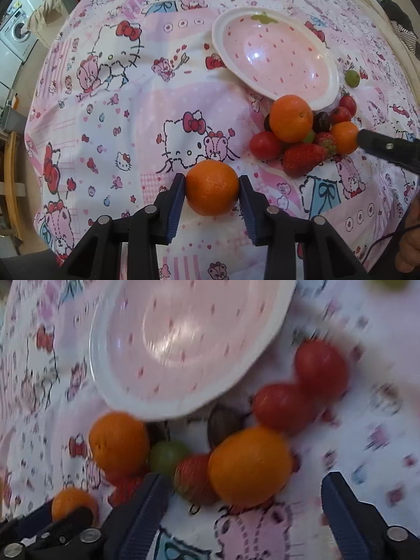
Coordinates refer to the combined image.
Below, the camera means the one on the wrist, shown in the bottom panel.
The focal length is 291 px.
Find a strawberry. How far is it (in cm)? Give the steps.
Position in the image: (193, 477)
Edges: (190, 455), (198, 504)
Apparent size = √((198 − 190)² + (504 − 455)²) = 50 px
Actual size ≈ 2.9 cm
Distance = focal length × actual size / apparent size = 291 × 2.9 / 50 = 16.9 cm
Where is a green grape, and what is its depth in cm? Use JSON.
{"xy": [168, 456], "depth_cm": 18.1}
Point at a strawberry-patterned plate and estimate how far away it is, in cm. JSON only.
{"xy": [115, 383], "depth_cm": 22.6}
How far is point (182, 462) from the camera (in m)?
0.168
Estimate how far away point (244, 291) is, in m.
0.210
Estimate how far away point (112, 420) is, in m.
0.174
